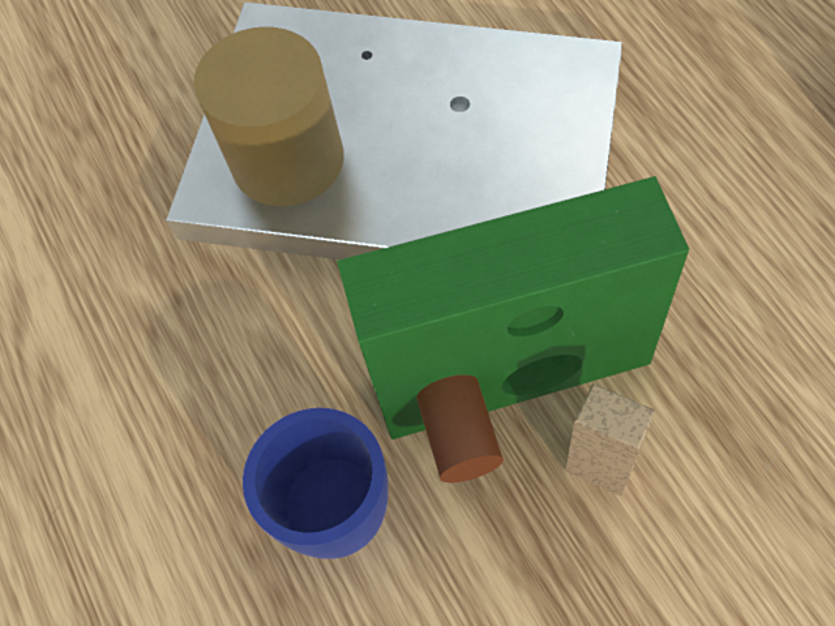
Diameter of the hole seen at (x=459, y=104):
1.0 centimeters
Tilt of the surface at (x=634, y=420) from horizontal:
0°
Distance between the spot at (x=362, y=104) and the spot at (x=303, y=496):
18.9 centimeters
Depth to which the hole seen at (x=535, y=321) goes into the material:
0.3 centimeters
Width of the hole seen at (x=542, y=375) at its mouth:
3.5 centimeters
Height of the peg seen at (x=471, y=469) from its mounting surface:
3.3 centimeters
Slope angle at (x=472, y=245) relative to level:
0°
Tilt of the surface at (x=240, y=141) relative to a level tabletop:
90°
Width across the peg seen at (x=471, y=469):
2.5 centimeters
